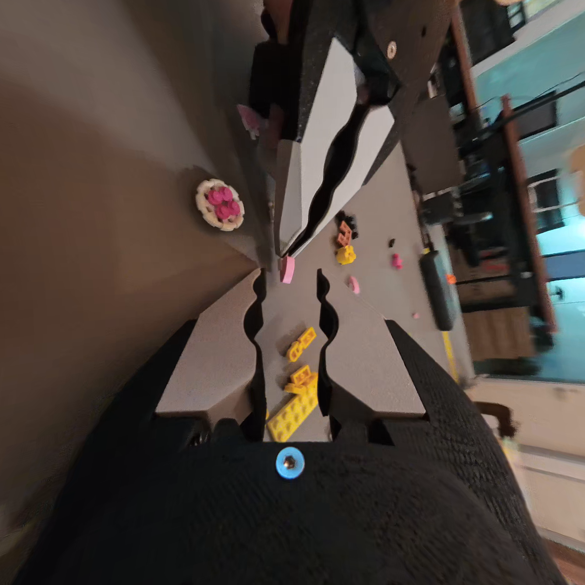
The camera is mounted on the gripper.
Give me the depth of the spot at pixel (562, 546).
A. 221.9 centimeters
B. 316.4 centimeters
A. 221.9 centimeters
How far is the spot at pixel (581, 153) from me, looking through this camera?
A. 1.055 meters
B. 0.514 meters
A. 1.055 meters
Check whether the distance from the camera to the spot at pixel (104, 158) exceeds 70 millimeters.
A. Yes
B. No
A. Yes
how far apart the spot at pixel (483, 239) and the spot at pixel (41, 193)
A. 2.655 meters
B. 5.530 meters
A. 2.655 meters
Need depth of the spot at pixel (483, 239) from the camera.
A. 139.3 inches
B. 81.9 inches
B. 81.9 inches
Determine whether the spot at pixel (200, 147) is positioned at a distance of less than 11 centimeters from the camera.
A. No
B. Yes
A. No
